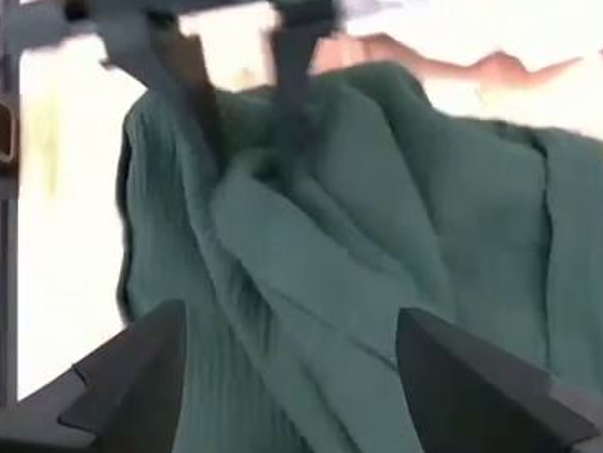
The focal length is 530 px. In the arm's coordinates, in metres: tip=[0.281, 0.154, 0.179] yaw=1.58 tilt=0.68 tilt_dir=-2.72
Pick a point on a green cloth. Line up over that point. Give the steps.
Green cloth: pixel (437, 213)
Spot straight below the gripper: (362, 350)
Gap right in the picture ≈ 0.037 m
Gap up in the picture ≈ 0.064 m
Picture right, in the arm's axes = (cos(yaw), sin(yaw)) = (cos(1.58), sin(1.58)) = (-0.009, 1.000)
Picture up, in the arm's axes = (-sin(yaw), cos(yaw)) = (-1.000, -0.009)
Move = gap right × picture right + gap up × picture up = 0.037 × (-0.009, 1.000) + 0.064 × (-1.000, -0.009) = (-0.064, 0.036) m
New position = tip + move = (0.281, 0.154) + (-0.064, 0.036) = (0.217, 0.190) m
Distance to move = √((-0.064)² + 0.036²) = 0.073 m
Already lined up (within 0.02 m)? 0.073 ≥ 0.02, so no
